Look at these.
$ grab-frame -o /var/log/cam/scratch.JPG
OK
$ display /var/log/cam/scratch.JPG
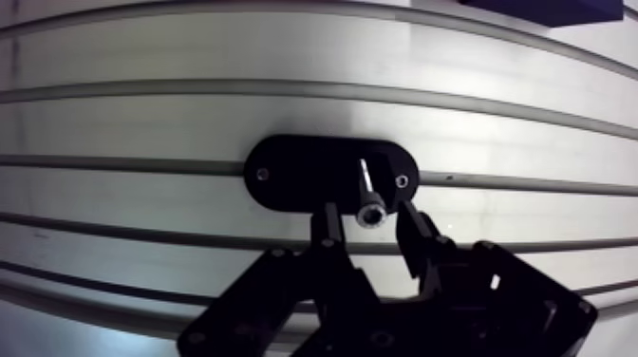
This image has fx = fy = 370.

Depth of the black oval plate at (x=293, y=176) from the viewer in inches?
8.2 inches
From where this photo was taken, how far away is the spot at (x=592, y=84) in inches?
7.9 inches
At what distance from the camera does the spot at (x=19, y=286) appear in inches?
9.9 inches
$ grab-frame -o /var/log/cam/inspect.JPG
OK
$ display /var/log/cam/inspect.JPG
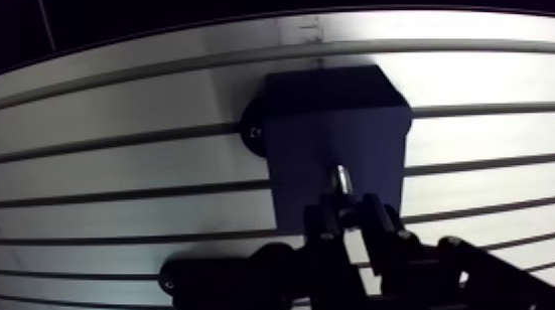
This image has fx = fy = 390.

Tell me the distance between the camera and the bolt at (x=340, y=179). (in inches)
7.7 inches
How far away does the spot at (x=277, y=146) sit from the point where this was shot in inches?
7.8 inches
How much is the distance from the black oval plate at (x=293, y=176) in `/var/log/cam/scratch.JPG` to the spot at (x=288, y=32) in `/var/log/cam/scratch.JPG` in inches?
3.3 inches
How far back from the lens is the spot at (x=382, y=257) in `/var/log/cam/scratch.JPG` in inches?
9.4 inches
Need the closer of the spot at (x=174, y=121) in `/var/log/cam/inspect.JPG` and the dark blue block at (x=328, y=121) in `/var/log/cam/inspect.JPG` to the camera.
the dark blue block at (x=328, y=121) in `/var/log/cam/inspect.JPG`
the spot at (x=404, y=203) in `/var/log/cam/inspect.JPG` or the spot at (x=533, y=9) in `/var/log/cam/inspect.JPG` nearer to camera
the spot at (x=533, y=9) in `/var/log/cam/inspect.JPG`
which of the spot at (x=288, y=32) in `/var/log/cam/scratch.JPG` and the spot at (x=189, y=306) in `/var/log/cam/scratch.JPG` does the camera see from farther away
the spot at (x=189, y=306) in `/var/log/cam/scratch.JPG`
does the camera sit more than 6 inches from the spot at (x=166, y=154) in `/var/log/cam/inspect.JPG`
yes
